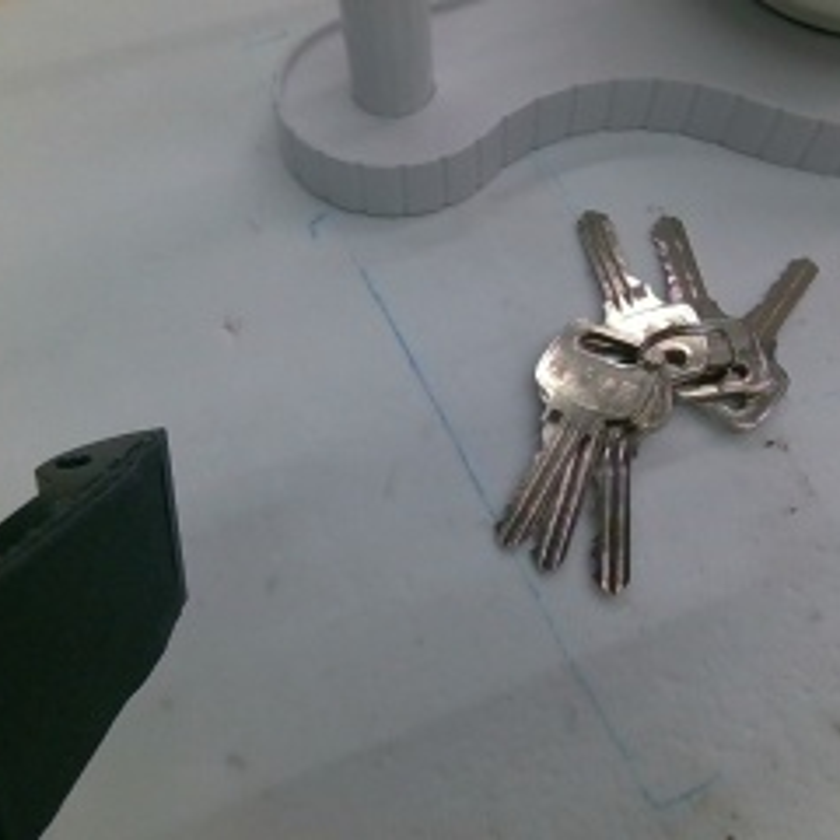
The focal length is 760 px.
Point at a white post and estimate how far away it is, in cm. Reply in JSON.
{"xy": [379, 85], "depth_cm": 17.8}
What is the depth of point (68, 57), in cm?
21.0
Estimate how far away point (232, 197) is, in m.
0.190
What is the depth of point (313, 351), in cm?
17.0
